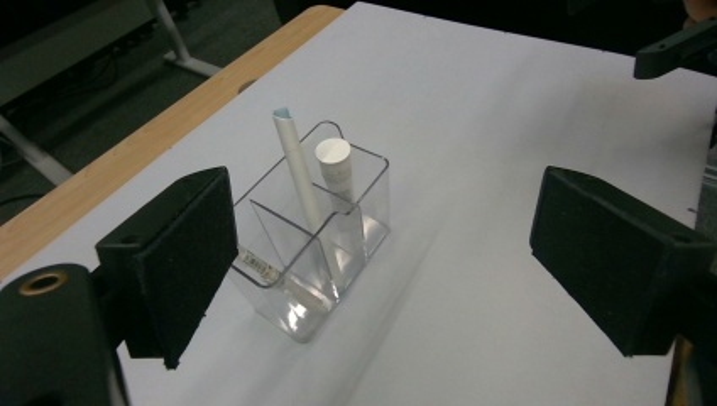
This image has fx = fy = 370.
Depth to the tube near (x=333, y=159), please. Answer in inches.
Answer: 10.7
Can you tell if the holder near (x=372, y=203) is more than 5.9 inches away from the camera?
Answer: yep
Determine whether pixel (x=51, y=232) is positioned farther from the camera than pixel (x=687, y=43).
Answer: yep
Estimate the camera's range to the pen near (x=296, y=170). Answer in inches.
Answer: 10.2
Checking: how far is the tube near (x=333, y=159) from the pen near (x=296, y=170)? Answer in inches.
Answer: 1.2
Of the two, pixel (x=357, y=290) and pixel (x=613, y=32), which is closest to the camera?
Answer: pixel (x=357, y=290)
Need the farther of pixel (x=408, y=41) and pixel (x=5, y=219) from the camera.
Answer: pixel (x=5, y=219)
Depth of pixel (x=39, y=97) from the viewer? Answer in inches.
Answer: 69.0
